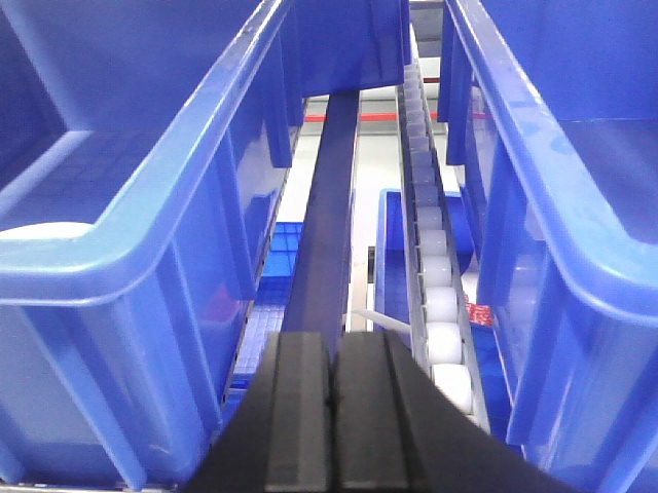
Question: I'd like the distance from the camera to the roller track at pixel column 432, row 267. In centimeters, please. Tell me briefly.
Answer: Around 41.6 centimeters.

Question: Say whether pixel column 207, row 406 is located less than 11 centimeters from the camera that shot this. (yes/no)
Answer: No.

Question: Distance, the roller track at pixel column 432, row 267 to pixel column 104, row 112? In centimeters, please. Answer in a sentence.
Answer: I get 44.2 centimeters.

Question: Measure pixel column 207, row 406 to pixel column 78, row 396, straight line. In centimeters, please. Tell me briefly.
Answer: Estimated: 7.8 centimeters.

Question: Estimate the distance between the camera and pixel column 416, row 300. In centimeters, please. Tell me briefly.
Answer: About 39.0 centimeters from the camera.

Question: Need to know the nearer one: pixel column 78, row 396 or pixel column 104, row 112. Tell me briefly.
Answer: Closer: pixel column 78, row 396

